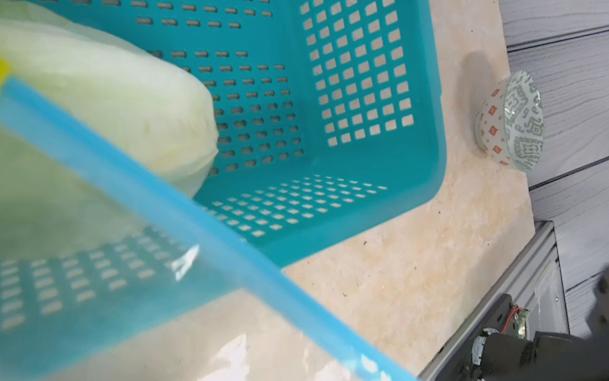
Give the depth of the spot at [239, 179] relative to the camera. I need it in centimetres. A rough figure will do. 26
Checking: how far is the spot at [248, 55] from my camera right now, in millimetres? 269
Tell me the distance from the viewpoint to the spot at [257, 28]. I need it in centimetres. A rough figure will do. 27
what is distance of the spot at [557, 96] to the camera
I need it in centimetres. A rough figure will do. 52
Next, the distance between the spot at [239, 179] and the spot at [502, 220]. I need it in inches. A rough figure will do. 17
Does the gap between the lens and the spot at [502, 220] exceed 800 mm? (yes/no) No
